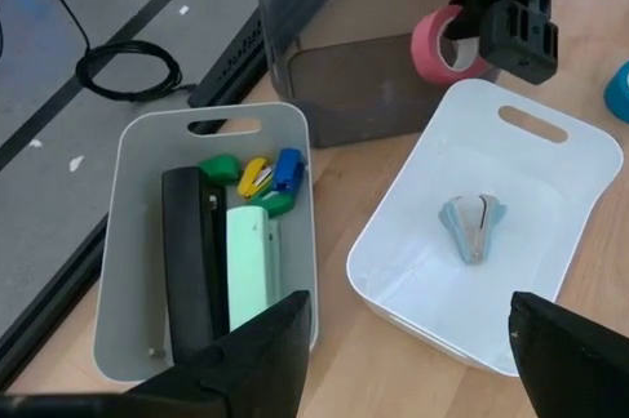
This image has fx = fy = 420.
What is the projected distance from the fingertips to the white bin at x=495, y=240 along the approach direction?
About 9.3 in.
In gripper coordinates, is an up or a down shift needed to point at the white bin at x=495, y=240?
Down.
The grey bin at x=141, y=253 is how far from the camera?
About 12.2 in.
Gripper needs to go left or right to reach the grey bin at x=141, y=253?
Left.
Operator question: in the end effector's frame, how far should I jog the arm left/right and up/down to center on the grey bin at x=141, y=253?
Left by 7.1 in, down by 2.6 in.
